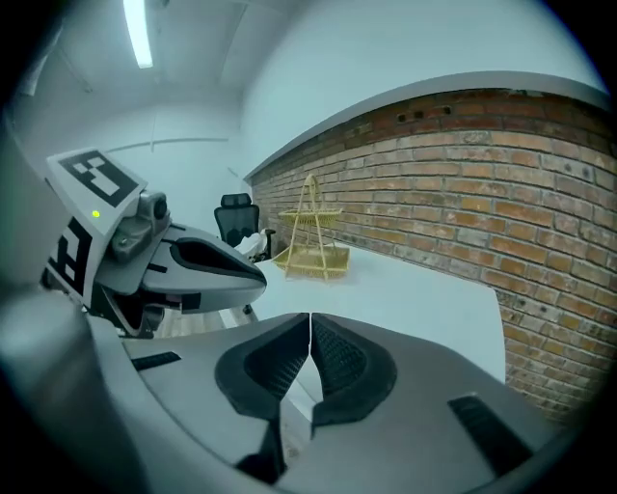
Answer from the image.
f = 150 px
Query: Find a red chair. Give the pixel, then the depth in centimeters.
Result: no red chair visible
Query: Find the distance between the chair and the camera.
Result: 153.7 centimeters
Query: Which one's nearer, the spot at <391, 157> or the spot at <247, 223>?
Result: the spot at <391, 157>
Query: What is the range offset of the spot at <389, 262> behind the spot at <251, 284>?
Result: 46.6 centimeters
